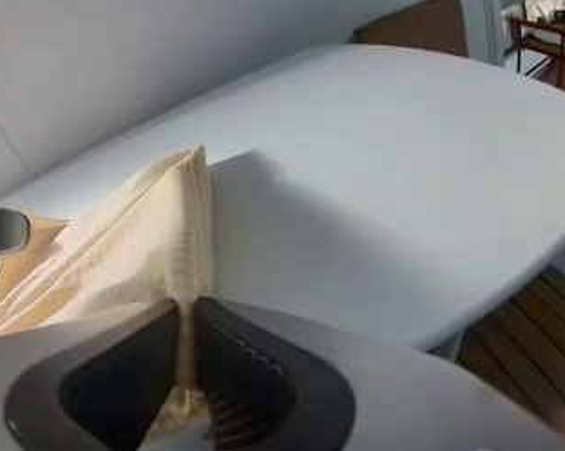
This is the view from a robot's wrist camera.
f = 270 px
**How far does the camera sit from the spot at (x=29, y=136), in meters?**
Around 0.494 meters

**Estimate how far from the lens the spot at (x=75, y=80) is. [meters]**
Around 0.477 meters

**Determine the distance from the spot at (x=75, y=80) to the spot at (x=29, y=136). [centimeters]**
Around 21.4 centimeters

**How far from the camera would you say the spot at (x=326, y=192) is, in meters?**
Around 0.222 meters

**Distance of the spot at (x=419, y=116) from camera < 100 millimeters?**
No

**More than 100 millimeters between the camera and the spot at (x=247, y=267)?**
Yes

